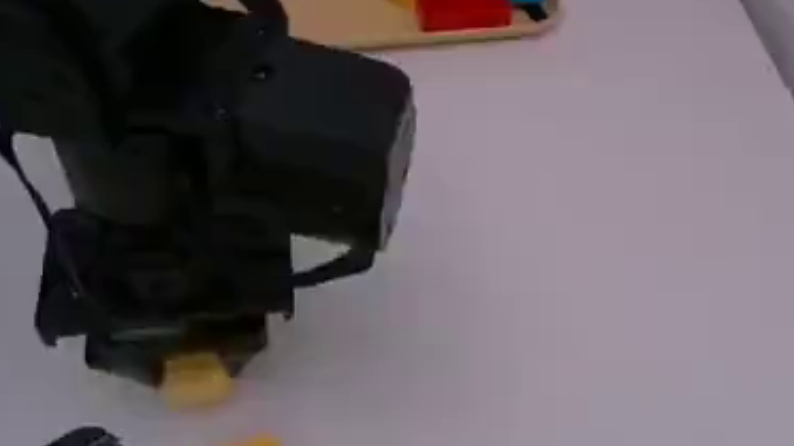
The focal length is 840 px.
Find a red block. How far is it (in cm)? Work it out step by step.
Location: (447, 7)
Endpoints: (417, 9), (508, 3)
Apparent size = √((508 − 417)² + (9 − 3)²) = 91 px
True size ≈ 6.6 cm
Distance from the camera = focal length × true size / apparent size = 840 × 6.6 / 91 = 60.9 cm
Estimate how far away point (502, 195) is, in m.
0.536
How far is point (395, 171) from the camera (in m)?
0.280
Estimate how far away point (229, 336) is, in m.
0.375
